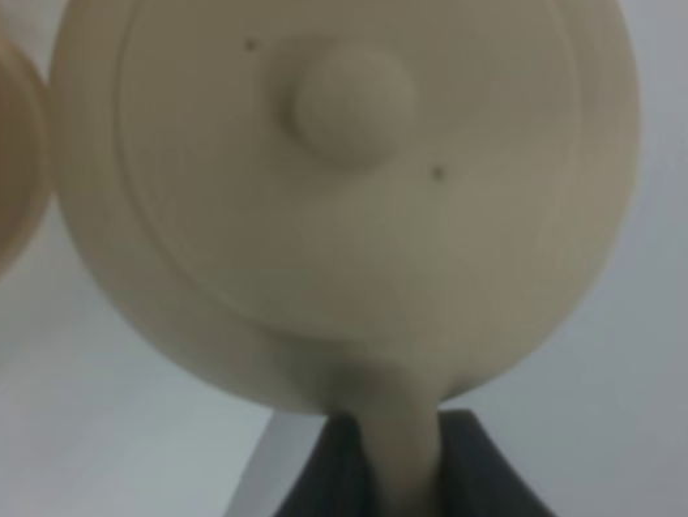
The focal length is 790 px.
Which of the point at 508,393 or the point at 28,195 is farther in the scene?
the point at 508,393

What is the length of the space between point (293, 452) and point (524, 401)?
0.117 metres

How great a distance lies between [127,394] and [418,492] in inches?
7.32

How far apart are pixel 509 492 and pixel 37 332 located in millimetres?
172

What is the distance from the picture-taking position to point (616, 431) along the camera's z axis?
12.51 inches

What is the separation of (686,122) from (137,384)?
226 mm

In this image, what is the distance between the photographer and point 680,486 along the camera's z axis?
1.025ft

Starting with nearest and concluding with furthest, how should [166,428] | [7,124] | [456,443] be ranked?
1. [456,443]
2. [7,124]
3. [166,428]

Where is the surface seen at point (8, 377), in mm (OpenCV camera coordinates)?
(-93, 33, 226)

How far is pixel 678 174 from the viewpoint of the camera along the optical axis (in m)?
0.307

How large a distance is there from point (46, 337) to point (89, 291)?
0.017 m

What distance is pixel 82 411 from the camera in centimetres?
25.7

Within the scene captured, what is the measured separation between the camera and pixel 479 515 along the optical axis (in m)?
0.087

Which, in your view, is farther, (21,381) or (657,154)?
(657,154)

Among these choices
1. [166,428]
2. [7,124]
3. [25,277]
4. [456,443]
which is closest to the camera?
[456,443]

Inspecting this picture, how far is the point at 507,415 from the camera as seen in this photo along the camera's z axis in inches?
12.93

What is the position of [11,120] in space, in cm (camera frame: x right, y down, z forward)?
(-6.1, -2.5, 15.0)

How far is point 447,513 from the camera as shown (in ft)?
0.337

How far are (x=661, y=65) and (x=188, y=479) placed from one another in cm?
24.9

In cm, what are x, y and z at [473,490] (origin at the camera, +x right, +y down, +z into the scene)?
(1.5, 2.7, 9.2)

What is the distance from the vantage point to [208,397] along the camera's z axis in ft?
1.016

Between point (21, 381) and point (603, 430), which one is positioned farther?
point (603, 430)

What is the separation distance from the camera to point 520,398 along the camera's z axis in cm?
32.7
